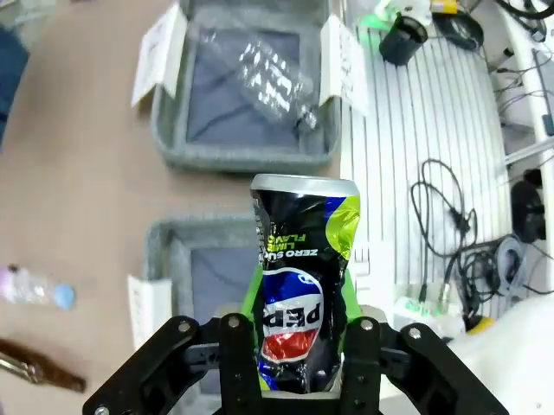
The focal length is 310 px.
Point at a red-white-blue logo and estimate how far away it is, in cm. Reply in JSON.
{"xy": [293, 310], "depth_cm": 12.9}
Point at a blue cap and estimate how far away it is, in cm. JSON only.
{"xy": [64, 293], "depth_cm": 37.5}
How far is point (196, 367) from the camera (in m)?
0.10
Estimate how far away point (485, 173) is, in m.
0.64
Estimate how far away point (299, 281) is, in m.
0.13
